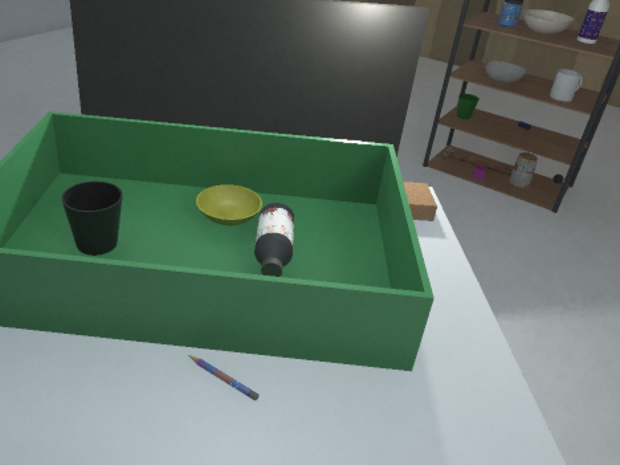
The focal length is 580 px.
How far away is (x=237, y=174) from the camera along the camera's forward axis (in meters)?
1.033

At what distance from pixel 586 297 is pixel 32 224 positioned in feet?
5.940

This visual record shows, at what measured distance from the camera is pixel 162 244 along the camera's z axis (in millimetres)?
893

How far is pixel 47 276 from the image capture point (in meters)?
0.668

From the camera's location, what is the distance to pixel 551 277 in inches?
84.06

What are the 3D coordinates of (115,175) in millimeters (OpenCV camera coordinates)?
(-355, -104, 1034)

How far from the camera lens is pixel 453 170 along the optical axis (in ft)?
8.950

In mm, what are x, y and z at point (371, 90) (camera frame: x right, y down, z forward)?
(140, -330, 1363)

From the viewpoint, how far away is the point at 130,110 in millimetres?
1344

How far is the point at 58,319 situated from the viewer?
0.707m

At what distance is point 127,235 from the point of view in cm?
90.2

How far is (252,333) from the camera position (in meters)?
0.715

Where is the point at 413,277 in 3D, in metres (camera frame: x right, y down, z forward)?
(0.127, 0.055, 0.744)

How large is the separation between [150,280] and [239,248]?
0.253m
